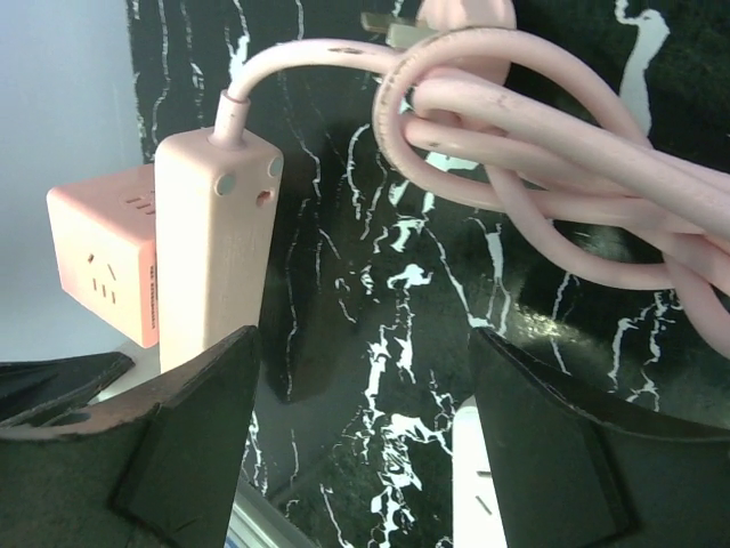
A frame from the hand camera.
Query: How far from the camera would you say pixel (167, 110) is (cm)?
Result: About 27.2 cm
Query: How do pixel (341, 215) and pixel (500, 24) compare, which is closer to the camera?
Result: Pixel (500, 24)
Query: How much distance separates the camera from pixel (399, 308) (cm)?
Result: About 19.9 cm
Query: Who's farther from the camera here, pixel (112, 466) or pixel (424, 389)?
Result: Pixel (424, 389)
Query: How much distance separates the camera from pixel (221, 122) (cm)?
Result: About 15.9 cm
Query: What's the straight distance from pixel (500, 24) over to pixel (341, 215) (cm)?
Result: About 10.7 cm
